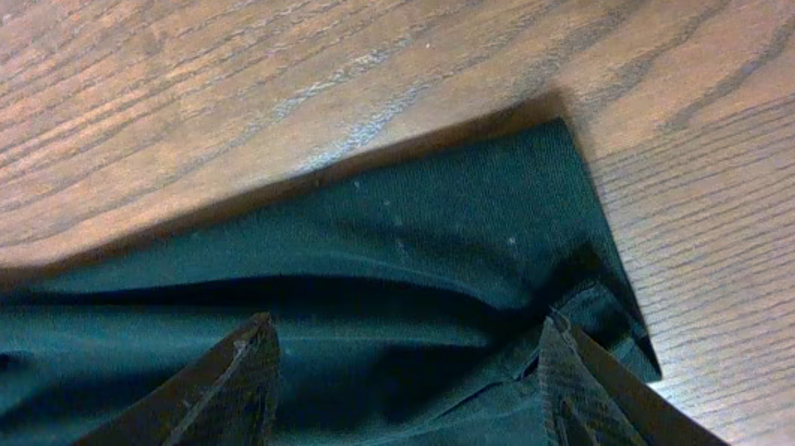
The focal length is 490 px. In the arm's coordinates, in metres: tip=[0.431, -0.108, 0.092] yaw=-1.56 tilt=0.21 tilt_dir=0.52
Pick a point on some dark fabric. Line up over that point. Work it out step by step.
Dark fabric: pixel (409, 267)
Where the gripper would land: (437, 204)
Gap right in the image: about -0.011 m
Gap up in the image: about -0.027 m
Image right, in the arm's axes = (cos(yaw), sin(yaw)) = (cos(-1.56), sin(-1.56)) = (0.011, -1.000)
Image up, in the arm's axes = (-sin(yaw), cos(yaw)) = (1.000, 0.011)
Move = gap right * image right + gap up * image up = -0.011 * (0.011, -1.000) + (-0.027) * (1.000, 0.011) = (-0.027, 0.011) m
New position = tip + move = (0.431, -0.108) + (-0.027, 0.011) = (0.404, -0.097) m
Distance to move = sqrt((-0.027)^2 + 0.011^2) = 0.029 m
Lined up before moving (within 0.02 m)? 0.029 >= 0.02, so no
